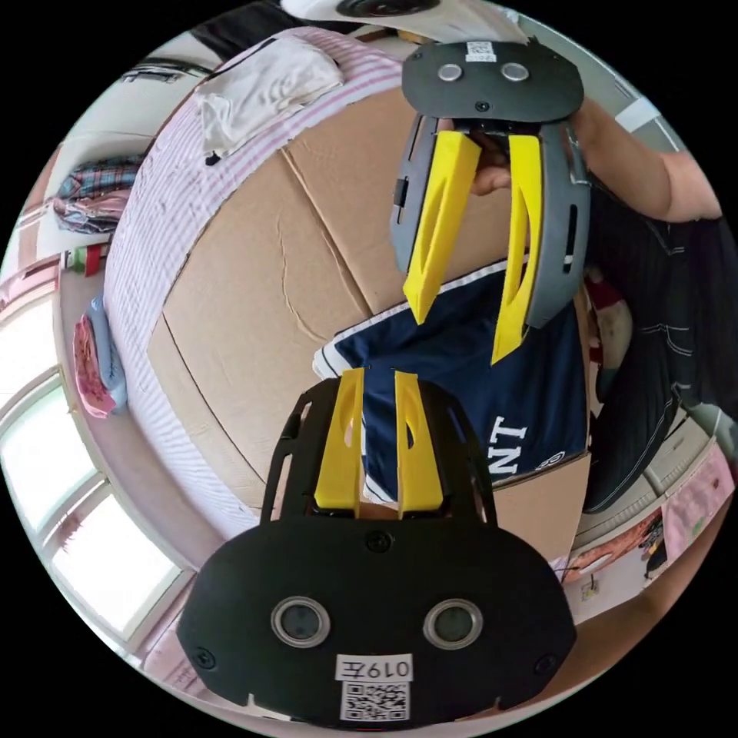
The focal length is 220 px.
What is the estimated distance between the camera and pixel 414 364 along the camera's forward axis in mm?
278

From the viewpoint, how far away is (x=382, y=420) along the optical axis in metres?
0.36

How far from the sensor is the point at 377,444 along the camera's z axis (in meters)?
0.39
